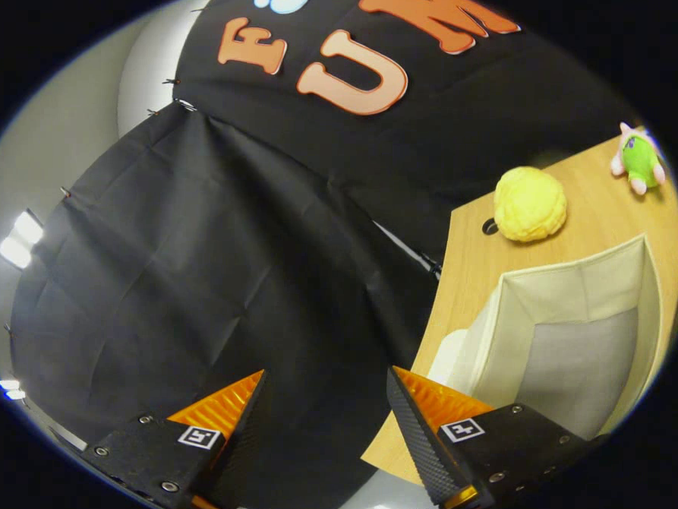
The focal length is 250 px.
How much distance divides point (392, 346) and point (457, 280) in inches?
18.02

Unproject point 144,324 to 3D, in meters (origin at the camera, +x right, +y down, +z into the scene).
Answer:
(-0.651, 0.257, 0.617)

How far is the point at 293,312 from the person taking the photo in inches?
30.74

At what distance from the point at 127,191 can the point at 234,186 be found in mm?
482

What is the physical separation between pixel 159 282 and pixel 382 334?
83.4cm

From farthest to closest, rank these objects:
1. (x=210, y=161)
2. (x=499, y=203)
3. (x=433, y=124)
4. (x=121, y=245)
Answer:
(x=210, y=161)
(x=121, y=245)
(x=433, y=124)
(x=499, y=203)

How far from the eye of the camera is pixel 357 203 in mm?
979

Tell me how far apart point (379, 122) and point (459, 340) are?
0.712 metres

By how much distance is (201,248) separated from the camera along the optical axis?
755 millimetres

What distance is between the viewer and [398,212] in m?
0.932

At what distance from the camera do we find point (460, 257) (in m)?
0.598

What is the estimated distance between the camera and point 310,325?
78.9 centimetres

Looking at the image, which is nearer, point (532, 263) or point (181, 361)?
point (532, 263)

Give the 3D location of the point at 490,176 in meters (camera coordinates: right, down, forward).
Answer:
(0.460, -0.278, 0.624)

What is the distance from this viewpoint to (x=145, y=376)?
1.828 feet

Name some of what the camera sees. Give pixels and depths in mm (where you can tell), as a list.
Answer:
- wooden table (464, 274): 555 mm
- cream fabric storage box (562, 320)
- yellow plush ball (530, 203): 333 mm

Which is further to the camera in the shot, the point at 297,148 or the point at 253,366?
the point at 297,148

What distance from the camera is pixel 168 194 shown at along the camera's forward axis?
2.499 feet
